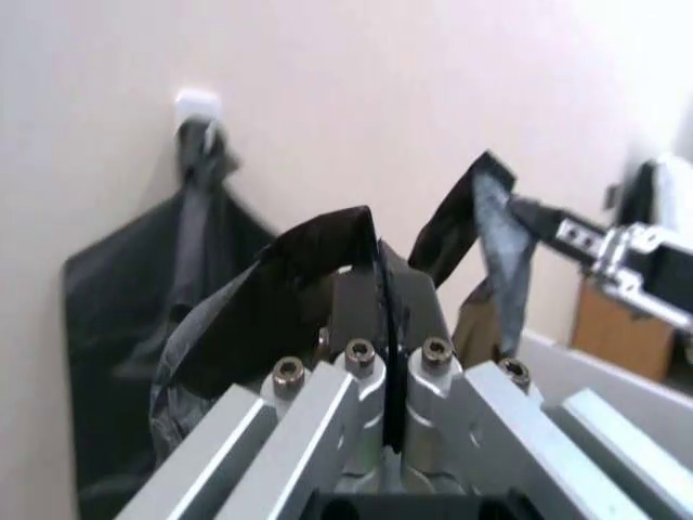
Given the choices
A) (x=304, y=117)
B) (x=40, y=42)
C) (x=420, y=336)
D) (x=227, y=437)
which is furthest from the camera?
(x=304, y=117)

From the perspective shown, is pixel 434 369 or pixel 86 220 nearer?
pixel 434 369

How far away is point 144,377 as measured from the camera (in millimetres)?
362

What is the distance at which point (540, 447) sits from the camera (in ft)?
0.199

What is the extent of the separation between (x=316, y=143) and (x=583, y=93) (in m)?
0.996

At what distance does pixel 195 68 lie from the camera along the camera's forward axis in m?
0.401

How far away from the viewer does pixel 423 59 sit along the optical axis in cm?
66.0

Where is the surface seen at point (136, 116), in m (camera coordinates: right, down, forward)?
(-0.219, -0.117, 0.370)

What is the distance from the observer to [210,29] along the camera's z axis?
406 mm

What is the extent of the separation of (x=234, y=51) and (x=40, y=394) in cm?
35.4

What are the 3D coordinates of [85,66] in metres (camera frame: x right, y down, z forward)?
(-0.247, -0.141, 0.333)

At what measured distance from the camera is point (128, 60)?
35.5cm

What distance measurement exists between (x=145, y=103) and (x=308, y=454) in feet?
1.319

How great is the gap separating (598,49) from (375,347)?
1348 mm

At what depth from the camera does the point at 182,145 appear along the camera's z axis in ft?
1.315

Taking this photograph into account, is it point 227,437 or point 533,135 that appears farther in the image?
point 533,135

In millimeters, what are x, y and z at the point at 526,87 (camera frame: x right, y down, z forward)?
(493, -353, 928)

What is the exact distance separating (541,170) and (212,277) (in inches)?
40.55

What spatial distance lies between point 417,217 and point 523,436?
694 mm

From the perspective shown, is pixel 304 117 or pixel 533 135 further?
pixel 533 135

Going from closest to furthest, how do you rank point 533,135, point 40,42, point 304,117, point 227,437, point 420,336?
1. point 227,437
2. point 420,336
3. point 40,42
4. point 304,117
5. point 533,135

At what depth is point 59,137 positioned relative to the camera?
0.330 m

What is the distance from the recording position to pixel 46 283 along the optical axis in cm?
34.5
